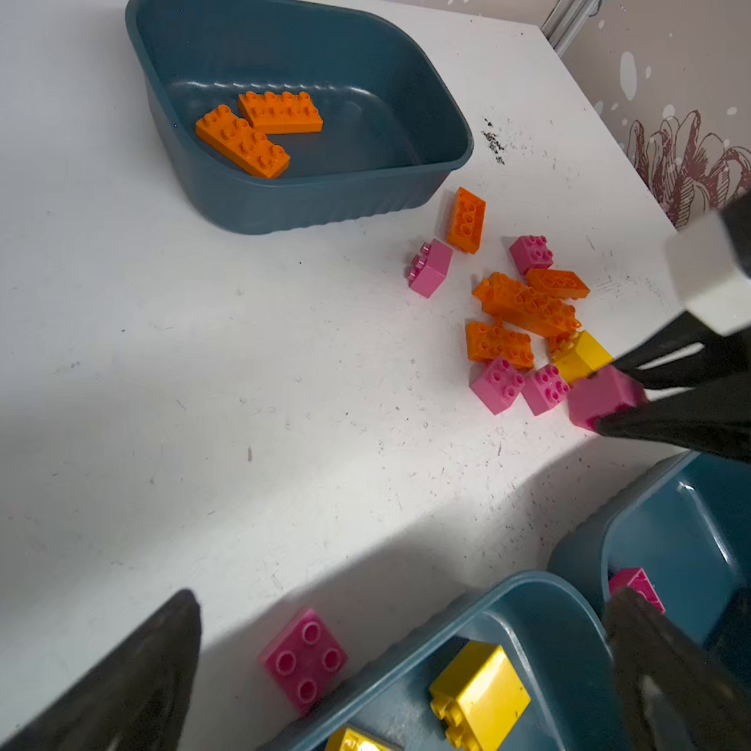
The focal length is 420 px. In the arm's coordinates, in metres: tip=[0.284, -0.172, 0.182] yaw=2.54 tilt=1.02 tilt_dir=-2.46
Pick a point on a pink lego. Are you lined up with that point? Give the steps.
Pink lego: at (303, 658)
Spot straight below the gripper: (271, 610)
Offset right in the image ≈ 0.015 m
Offset up in the image ≈ -0.020 m
Image right, in the arm's axes = (cos(yaw), sin(yaw)) = (cos(2.54), sin(2.54)) = (-0.824, 0.566)
Image up, in the arm's axes = (-sin(yaw), cos(yaw)) = (-0.566, -0.824)
Move = offset right · image right + offset up · image up = 0.015 · (-0.824, 0.566) + (-0.020) · (-0.566, -0.824) = (-0.001, 0.025) m
Goal = tip + move = (0.284, -0.172) + (-0.001, 0.025) = (0.283, -0.147) m
Length of the move = √((-0.001)² + 0.025²) = 0.025 m
Lined up (within 0.02 m)? 0.025 ≥ 0.02, so no
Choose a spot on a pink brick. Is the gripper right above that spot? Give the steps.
Pink brick: at (499, 384)
Spot straight below the gripper: (271, 610)
Offset right in the image ≈ 0.154 m
Offset up in the image ≈ 0.145 m
Image right, in the arm's axes = (cos(yaw), sin(yaw)) = (cos(2.54), sin(2.54)) = (-0.824, 0.566)
Image up, in the arm's axes = (-sin(yaw), cos(yaw)) = (-0.566, -0.824)
Move = offset right · image right + offset up · image up = 0.154 · (-0.824, 0.566) + 0.145 · (-0.566, -0.824) = (-0.209, -0.032) m
Goal = tip + move = (0.284, -0.172) + (-0.209, -0.032) = (0.075, -0.204) m
Length of the move = √((-0.209)² + (-0.032)²) = 0.211 m
Lined up (within 0.02 m)? 0.211 ≥ 0.02, so no
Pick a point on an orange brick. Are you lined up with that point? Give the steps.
Orange brick: at (278, 113)
Spot straight below the gripper: (271, 610)
Offset right in the image ≈ -0.043 m
Offset up in the image ≈ 0.338 m
Image right, in the arm's axes = (cos(yaw), sin(yaw)) = (cos(2.54), sin(2.54)) = (-0.824, 0.566)
Image up, in the arm's axes = (-sin(yaw), cos(yaw)) = (-0.566, -0.824)
Move = offset right · image right + offset up · image up = -0.043 · (-0.824, 0.566) + 0.338 · (-0.566, -0.824) = (-0.156, -0.303) m
Goal = tip + move = (0.284, -0.172) + (-0.156, -0.303) = (0.128, -0.475) m
Length of the move = √((-0.156)² + (-0.303)²) = 0.341 m
Lined up (within 0.02 m)? 0.341 ≥ 0.02, so no
